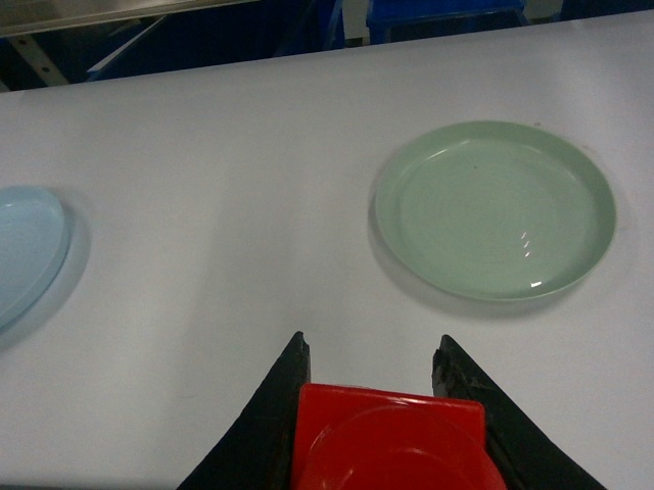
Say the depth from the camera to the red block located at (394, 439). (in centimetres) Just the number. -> 6.4
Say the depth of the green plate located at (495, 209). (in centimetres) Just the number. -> 34.2
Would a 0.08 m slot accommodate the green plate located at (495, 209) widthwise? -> No.
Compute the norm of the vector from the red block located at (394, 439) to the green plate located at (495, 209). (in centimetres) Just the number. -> 31.3
